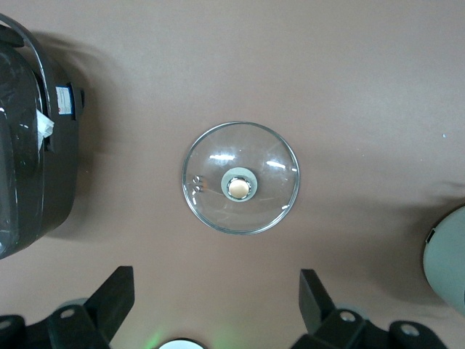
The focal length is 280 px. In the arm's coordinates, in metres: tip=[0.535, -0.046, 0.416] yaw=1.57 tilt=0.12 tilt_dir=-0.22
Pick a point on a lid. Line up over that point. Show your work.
Lid: pixel (240, 153)
Where the gripper would land: (234, 167)
Error right in the image ≈ 0.010 m
Error up in the image ≈ 0.024 m
Image right, in the arm's axes = (cos(yaw), sin(yaw)) = (cos(1.57), sin(1.57)) = (0.001, 1.000)
Image up, in the arm's axes = (-sin(yaw), cos(yaw)) = (-1.000, 0.001)
Move = error right * image right + error up * image up = 0.010 * (0.001, 1.000) + 0.024 * (-1.000, 0.001) = (-0.024, 0.010) m
New position = tip + move = (0.535, -0.046) + (-0.024, 0.010) = (0.511, -0.036) m
Length of the move = sqrt((-0.024)^2 + 0.010^2) = 0.026 m
Lined up to begin with (within 0.02 m)? 0.026 >= 0.02, so no
